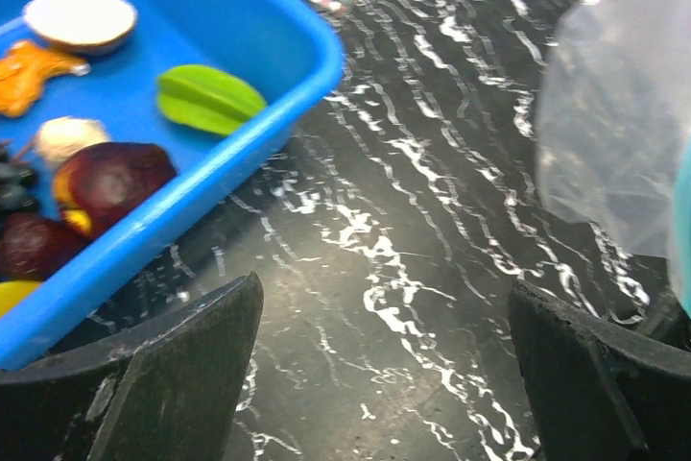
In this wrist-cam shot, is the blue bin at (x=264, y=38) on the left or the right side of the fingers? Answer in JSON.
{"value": "left"}
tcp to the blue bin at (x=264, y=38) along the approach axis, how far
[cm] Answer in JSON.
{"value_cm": 26.1}
